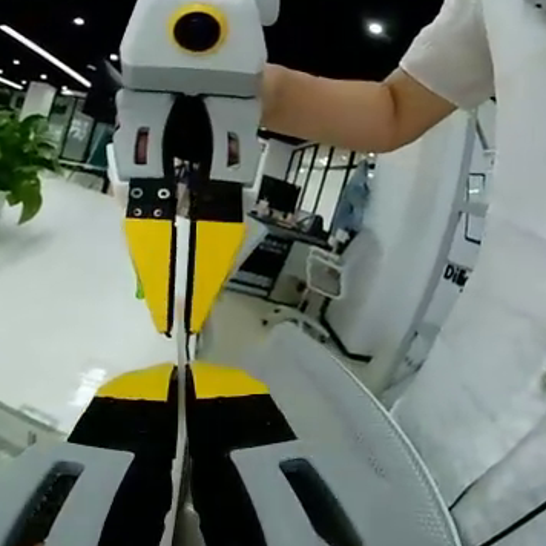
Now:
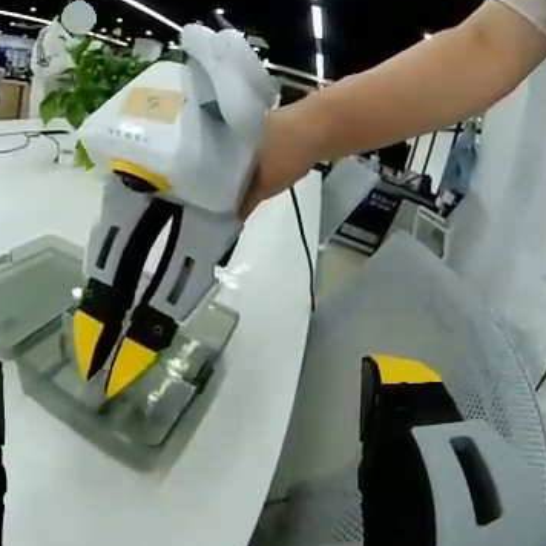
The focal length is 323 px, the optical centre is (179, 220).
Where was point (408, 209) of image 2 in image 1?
[300, 251]
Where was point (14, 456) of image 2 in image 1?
out of view
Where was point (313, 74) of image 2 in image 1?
hidden
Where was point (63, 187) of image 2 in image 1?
out of view
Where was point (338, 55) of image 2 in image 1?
hidden
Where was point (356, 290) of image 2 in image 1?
hidden
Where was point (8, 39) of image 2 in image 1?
out of view
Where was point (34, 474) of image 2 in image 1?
out of view
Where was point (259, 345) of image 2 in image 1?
hidden
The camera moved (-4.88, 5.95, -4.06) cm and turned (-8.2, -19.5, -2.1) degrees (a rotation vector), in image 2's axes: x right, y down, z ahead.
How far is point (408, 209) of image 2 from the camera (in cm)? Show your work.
Same point in image 1: (300, 251)
Lens distortion: too large to triangulate
Depth ~ 229.9 cm
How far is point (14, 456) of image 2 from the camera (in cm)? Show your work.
Same point in image 1: out of view, so can't triangulate
Depth ~ 14.5 cm
